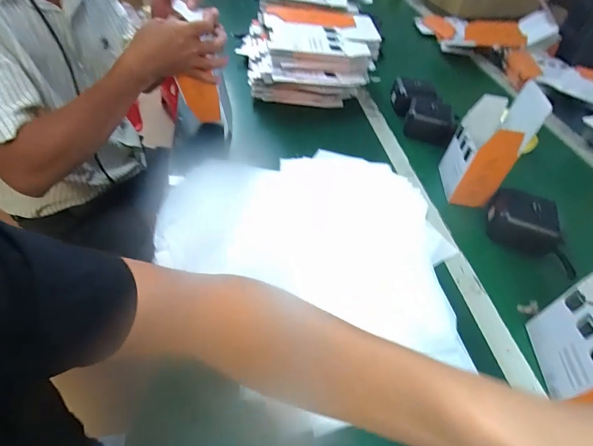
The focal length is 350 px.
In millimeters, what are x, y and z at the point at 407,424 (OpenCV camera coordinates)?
(59, 107, 188)

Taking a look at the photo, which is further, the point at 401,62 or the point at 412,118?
the point at 401,62

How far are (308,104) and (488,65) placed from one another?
652 mm

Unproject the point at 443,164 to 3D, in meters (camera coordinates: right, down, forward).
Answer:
(0.267, -0.106, 0.642)

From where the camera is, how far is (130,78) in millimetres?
493

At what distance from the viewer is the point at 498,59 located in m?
1.042

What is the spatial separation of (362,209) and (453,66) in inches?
29.67

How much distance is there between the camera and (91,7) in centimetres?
66.7

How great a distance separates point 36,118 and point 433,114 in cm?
68.1

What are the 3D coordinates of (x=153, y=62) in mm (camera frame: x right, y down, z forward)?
(-206, -230, 507)

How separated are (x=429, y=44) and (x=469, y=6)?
26.6 centimetres

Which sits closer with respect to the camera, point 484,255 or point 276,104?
point 484,255

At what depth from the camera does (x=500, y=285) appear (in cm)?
61.6

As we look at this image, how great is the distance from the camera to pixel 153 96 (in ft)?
7.231

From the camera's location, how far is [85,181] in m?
0.680

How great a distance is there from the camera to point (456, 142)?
24.05 inches

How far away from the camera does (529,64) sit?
3.094ft

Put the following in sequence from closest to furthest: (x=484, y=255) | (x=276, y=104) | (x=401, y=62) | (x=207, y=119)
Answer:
1. (x=484, y=255)
2. (x=207, y=119)
3. (x=276, y=104)
4. (x=401, y=62)

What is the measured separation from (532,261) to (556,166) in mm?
338

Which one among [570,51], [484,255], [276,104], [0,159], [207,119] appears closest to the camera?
[0,159]

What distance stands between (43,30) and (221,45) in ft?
0.914

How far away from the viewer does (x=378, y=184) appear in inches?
25.02

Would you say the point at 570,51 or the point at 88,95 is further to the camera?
the point at 570,51
